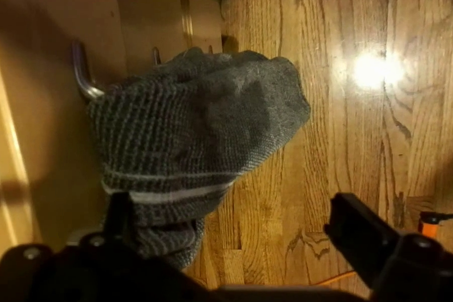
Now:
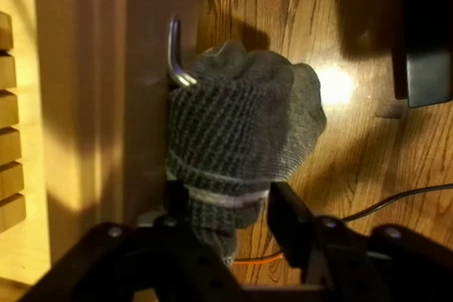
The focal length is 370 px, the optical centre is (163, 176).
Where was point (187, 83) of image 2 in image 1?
moved
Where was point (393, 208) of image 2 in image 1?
out of view
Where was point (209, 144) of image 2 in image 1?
moved
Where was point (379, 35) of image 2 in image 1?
out of view
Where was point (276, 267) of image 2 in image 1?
hidden
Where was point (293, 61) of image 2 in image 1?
[401, 42]
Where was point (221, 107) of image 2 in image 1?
moved
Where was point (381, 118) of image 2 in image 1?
out of view
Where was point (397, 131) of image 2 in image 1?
out of view
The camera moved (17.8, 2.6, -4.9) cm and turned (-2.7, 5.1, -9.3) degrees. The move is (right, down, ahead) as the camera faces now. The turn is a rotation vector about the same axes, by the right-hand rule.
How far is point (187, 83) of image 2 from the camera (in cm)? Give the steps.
In image 1: it moved, so can't triangulate
Depth ≈ 16.6 cm
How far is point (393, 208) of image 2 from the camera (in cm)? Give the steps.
In image 1: out of view, so can't triangulate
Depth ≈ 91.6 cm
